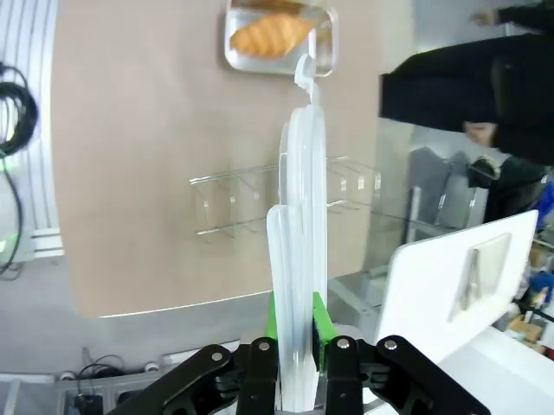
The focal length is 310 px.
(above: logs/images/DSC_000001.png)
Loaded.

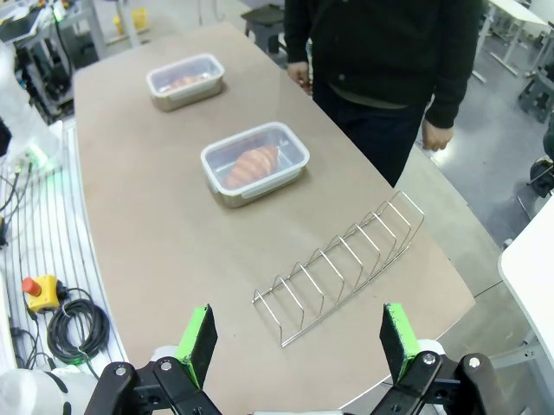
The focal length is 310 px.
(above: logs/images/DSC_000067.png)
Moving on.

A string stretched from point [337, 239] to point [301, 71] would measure 53 cm.
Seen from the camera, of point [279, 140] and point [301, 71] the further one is point [301, 71].
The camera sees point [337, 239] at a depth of 57 cm.
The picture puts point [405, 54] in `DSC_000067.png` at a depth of 56 cm.
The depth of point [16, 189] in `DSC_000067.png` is 75 cm.
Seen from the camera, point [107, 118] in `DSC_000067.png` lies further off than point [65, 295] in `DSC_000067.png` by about 11 cm.
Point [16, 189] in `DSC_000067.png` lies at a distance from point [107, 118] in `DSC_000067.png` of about 42 cm.
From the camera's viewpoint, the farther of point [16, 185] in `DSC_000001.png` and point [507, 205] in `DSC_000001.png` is point [507, 205] in `DSC_000001.png`.
